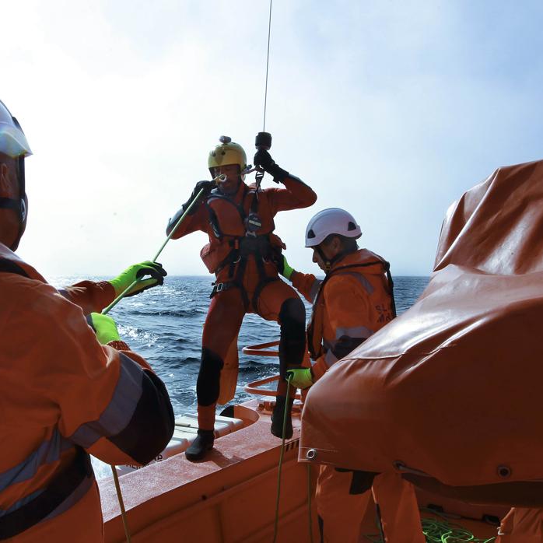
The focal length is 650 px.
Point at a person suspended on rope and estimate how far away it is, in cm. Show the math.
Location: (242, 275)
Edge pixels: (201, 458), (242, 150)
Apparent size = √((242 − 201)² + (458 − 150)²) = 311 px
True size ≈ 166.0 cm
Distance from the camera = focal length × true size / apparent size = 650 × 166.0 / 311 = 346.9 cm
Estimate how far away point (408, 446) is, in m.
1.013
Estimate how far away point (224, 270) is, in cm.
348.4
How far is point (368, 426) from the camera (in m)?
1.056
